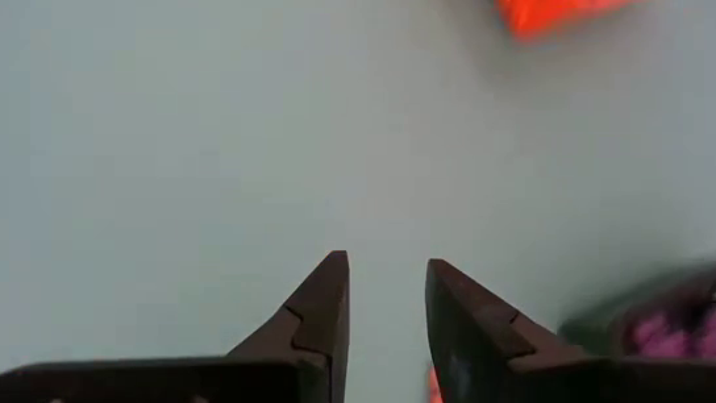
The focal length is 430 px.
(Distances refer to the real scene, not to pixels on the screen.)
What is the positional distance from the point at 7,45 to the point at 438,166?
20.2 cm

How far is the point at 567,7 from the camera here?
0.200 meters

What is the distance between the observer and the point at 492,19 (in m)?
0.234

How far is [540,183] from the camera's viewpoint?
0.224 meters

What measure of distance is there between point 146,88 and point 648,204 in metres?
0.264

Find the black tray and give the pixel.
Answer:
[702,315]

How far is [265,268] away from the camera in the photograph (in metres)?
0.190

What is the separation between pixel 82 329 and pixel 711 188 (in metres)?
0.329

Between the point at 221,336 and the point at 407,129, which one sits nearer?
the point at 221,336

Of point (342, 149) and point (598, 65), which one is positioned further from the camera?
point (598, 65)

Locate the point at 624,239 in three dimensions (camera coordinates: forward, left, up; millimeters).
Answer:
(229, -143, -20)

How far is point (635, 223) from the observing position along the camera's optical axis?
0.231 m

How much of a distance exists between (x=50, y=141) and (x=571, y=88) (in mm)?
259

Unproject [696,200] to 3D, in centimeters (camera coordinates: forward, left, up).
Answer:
(24.1, -19.2, 0.0)

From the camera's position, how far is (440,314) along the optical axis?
9.0cm

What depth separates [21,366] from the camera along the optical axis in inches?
6.72

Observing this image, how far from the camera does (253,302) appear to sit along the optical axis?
0.186m

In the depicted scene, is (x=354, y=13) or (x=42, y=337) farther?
(x=354, y=13)
